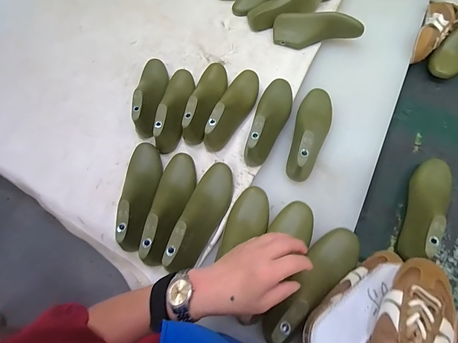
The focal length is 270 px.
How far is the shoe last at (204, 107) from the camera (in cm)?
66.7
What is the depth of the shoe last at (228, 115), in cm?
64.5
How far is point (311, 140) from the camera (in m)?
0.558
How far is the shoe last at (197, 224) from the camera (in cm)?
53.4
